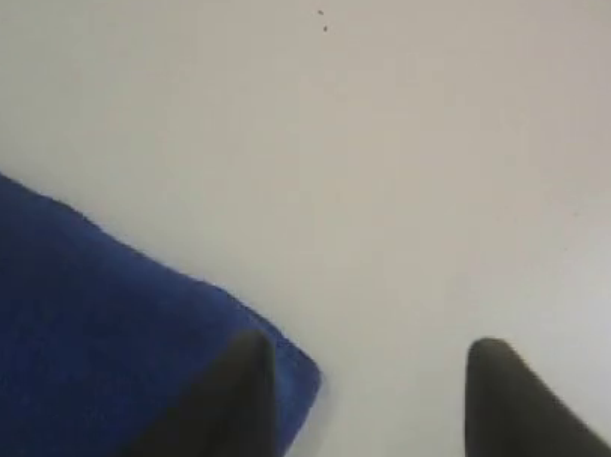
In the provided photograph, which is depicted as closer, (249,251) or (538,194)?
(249,251)

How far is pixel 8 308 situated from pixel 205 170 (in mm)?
63

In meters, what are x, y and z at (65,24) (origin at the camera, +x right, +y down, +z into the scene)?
(-0.070, -0.060, 0.223)

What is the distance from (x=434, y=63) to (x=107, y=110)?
0.110m

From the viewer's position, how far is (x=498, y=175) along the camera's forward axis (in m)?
0.245

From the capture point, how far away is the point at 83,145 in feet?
0.699

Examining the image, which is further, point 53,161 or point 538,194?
point 538,194

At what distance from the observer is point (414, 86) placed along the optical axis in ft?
0.816

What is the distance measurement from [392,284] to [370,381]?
2.9cm

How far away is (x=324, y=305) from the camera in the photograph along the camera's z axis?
0.215 m

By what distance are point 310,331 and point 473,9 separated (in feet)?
0.450

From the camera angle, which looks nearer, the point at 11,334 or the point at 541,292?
the point at 11,334

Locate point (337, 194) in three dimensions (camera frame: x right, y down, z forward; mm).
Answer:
(10, -10, 228)

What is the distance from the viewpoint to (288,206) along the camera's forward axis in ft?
0.729

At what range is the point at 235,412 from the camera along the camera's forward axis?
92 millimetres

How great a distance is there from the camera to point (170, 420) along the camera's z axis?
90 mm

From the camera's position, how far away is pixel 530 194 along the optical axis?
0.807ft

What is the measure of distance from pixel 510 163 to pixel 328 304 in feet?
0.276

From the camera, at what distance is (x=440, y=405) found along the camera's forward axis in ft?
0.701

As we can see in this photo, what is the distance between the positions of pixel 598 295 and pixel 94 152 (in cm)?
16.3

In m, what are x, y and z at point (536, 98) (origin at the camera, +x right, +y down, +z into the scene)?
(0.083, -0.047, 0.261)
